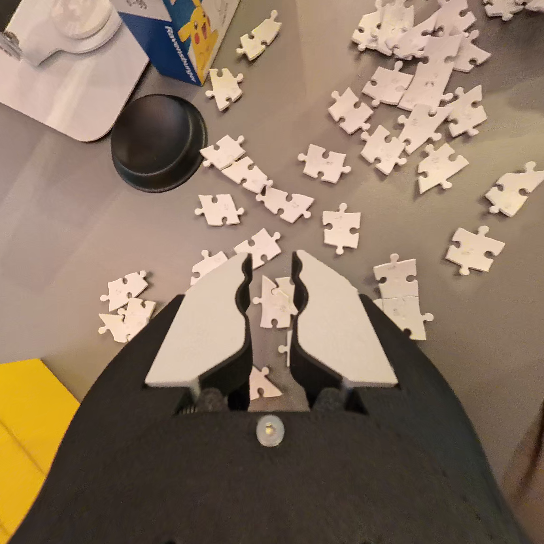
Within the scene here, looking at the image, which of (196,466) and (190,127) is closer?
(196,466)

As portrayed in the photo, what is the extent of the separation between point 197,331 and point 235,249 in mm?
116

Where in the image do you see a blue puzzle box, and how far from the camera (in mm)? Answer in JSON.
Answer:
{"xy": [188, 32], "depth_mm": 171}

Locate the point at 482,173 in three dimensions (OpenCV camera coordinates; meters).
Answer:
(0.156, -0.073, 0.169)

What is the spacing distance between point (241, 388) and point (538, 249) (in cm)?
23.6

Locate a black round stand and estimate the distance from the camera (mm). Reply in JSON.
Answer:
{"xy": [157, 144], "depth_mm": 194}

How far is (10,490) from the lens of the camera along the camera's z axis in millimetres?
123

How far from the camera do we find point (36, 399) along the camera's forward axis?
171 millimetres

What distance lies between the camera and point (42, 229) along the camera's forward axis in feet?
0.704

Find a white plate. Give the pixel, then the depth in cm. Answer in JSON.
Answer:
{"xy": [73, 82], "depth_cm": 22.0}

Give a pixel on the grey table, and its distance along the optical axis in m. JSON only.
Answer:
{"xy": [73, 223], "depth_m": 0.211}

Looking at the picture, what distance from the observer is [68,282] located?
206 millimetres

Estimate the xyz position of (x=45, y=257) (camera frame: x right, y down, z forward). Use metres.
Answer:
(-0.210, -0.014, 0.212)

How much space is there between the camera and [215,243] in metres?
0.192

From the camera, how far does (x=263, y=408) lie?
0.175 meters

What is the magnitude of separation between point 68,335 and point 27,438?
0.256 ft

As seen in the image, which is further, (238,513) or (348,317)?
(348,317)

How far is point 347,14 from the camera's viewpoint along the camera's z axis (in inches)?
7.63

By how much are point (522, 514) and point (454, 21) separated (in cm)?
37.1

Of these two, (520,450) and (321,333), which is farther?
(520,450)

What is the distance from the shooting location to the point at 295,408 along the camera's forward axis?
17.2 cm
